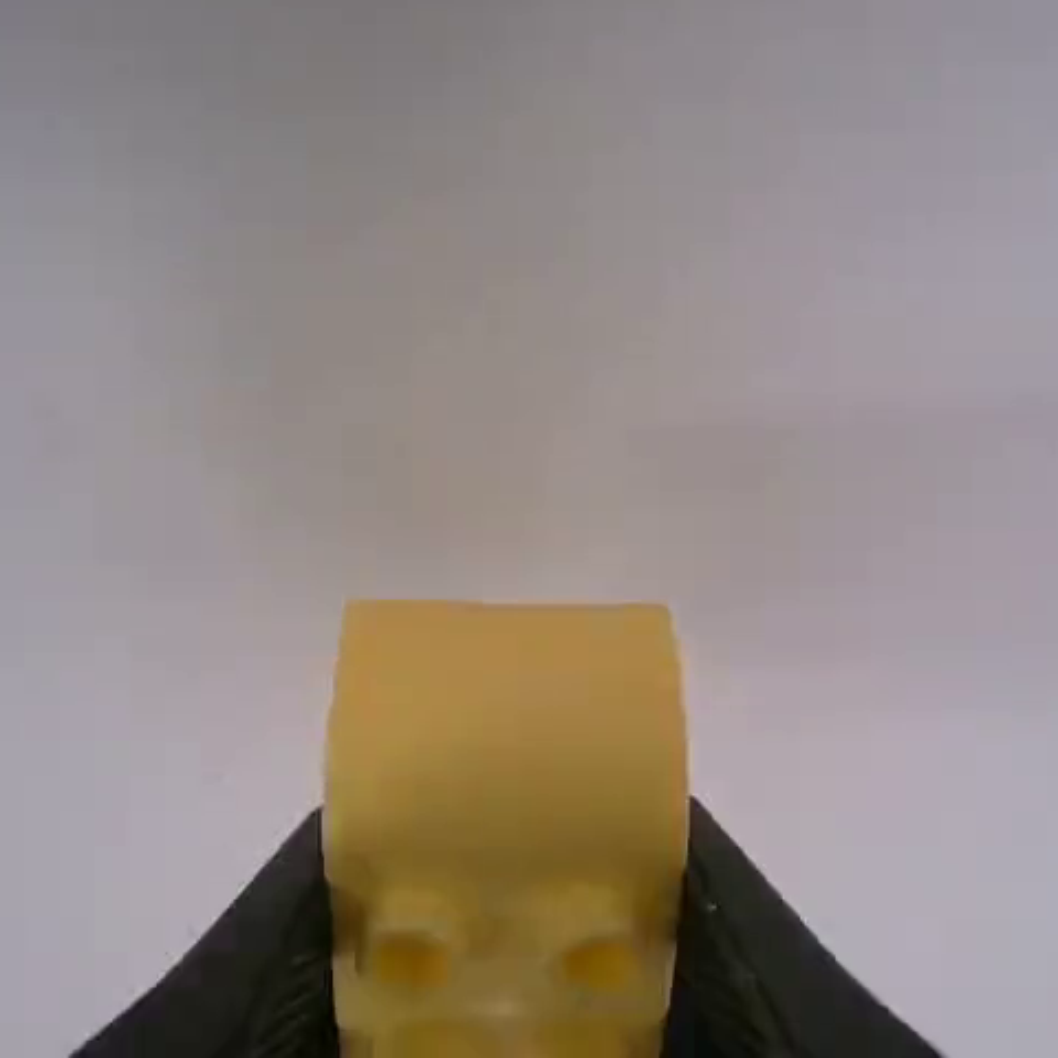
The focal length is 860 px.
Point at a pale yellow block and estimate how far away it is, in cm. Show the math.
Position in the image: (510, 770)
Opposite edges: (325, 829), (686, 829)
Size in the image = 686 - 325 = 361 px
True size: about 3.3 cm
Depth = focal length * true size / size in the image = 860 * 3.3 / 361 = 7.9 cm
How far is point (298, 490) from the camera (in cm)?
12.7
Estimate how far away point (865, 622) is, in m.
0.16
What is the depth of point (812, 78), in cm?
10.9
